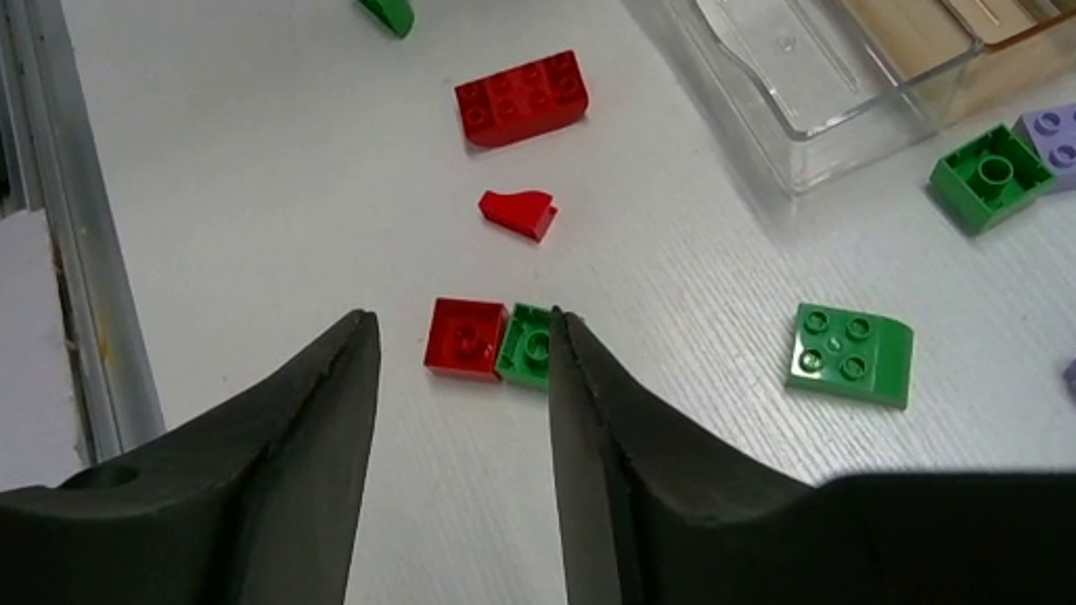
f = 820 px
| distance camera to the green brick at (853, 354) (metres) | 0.322 |
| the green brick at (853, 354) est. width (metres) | 0.045 |
